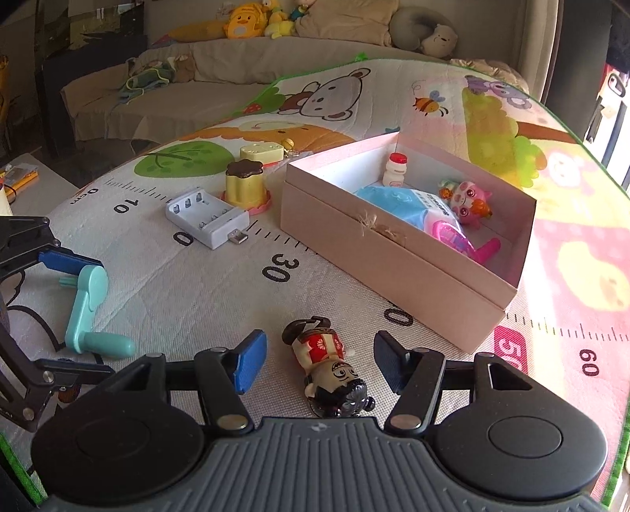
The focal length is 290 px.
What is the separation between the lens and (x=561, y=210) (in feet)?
1.063

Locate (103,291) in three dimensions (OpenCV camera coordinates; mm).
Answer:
(-169, 20, 185)

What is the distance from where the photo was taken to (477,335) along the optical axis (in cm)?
17.6

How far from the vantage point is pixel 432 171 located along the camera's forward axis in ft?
1.083

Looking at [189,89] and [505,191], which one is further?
[189,89]

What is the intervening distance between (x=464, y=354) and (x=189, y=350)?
0.192 metres

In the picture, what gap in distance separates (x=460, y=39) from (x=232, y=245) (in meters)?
1.404

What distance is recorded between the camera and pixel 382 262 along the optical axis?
0.205 m

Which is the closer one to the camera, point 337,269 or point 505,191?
point 337,269

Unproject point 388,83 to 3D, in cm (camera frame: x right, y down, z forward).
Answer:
(16.6, -43.2, 58.5)

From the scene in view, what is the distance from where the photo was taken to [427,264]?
0.587 feet

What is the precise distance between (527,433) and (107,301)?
25.9 centimetres

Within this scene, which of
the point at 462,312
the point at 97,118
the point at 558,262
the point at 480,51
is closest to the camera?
the point at 462,312

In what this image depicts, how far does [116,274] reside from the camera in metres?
0.209

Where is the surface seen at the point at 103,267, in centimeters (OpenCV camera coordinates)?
(-16.8, 0.1, 18.4)

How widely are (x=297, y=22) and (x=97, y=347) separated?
1556 mm

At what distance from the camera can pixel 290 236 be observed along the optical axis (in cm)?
26.8

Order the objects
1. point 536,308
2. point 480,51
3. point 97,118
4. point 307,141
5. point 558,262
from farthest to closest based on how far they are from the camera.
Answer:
1. point 97,118
2. point 480,51
3. point 307,141
4. point 558,262
5. point 536,308

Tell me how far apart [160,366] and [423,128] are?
0.581 meters

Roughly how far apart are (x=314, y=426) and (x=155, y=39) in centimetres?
278.8

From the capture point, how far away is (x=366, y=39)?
99.9 centimetres

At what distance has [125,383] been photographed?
2.61 inches

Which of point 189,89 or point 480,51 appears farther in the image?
point 189,89
